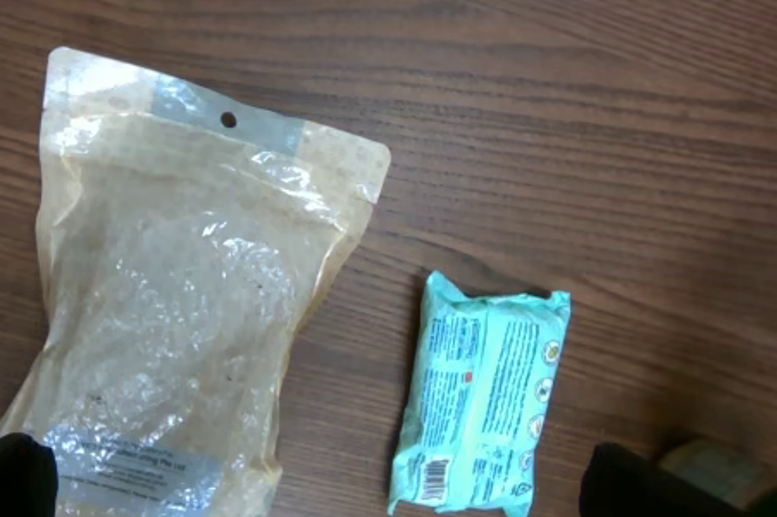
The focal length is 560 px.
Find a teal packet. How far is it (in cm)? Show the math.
Position in the image: (491, 336)
Opposite edges: (459, 509), (498, 297)
Apparent span = √((498 − 459)² + (509 − 297)²) = 216 px
Physical span ≈ 11.6 cm
Distance from the camera = focal length × physical span ÷ apparent span = 560 × 11.6 ÷ 216 = 30.1 cm
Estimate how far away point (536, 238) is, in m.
0.30
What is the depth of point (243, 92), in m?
0.28
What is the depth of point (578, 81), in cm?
30.0
